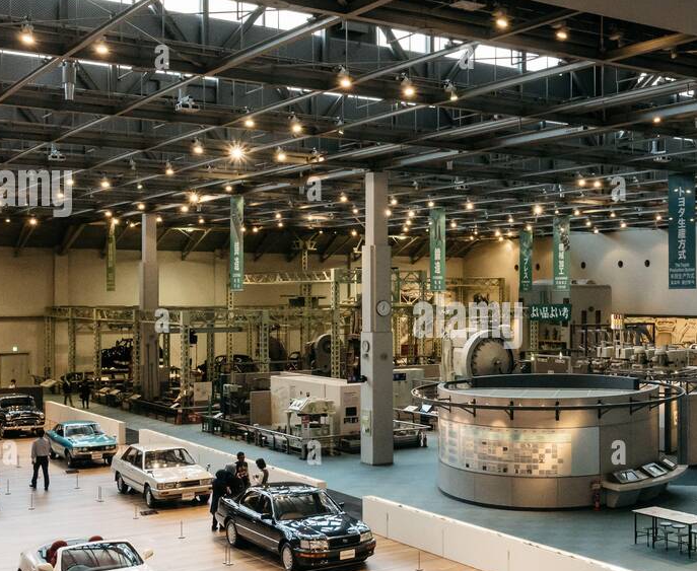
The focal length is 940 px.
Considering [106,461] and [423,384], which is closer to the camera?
[106,461]

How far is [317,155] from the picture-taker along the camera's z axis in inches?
960

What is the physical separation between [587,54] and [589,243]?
128ft

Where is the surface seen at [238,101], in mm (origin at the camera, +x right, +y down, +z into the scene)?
(-2142, -3657, 19804)

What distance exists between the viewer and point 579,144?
2256 cm

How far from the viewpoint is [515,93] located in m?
18.1

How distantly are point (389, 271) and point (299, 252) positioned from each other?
30.3 m

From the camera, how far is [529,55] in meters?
17.2

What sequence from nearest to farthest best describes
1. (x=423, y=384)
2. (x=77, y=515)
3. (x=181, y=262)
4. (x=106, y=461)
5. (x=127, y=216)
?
(x=77, y=515), (x=106, y=461), (x=423, y=384), (x=127, y=216), (x=181, y=262)

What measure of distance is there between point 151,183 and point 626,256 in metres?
26.5

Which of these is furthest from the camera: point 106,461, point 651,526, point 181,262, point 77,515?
point 181,262

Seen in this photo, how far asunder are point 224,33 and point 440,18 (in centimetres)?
466

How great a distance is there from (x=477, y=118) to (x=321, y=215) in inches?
931

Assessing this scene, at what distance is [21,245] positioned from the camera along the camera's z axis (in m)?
46.8

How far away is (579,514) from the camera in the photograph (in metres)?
18.9

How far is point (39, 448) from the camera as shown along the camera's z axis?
2344cm

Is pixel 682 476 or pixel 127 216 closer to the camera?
pixel 682 476

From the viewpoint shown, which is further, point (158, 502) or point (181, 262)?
point (181, 262)

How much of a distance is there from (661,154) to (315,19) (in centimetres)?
1312

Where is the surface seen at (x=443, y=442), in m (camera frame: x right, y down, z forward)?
(2.20, 3.63, 21.44)

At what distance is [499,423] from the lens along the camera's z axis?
1972 cm

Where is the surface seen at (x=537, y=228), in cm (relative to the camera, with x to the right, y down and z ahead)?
(1033, -312, 5112)

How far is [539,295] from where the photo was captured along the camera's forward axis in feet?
131
